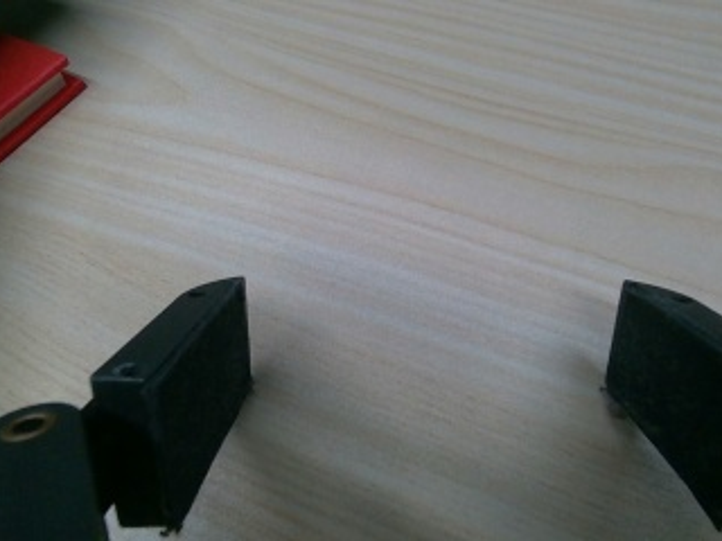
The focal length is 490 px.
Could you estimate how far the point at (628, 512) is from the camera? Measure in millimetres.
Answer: 88 mm
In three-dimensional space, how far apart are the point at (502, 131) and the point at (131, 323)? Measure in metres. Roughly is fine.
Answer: 0.11 m
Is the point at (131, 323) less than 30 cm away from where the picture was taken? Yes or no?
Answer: Yes
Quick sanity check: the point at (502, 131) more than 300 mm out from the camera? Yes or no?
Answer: No
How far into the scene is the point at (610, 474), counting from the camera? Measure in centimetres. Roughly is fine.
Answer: 9 cm
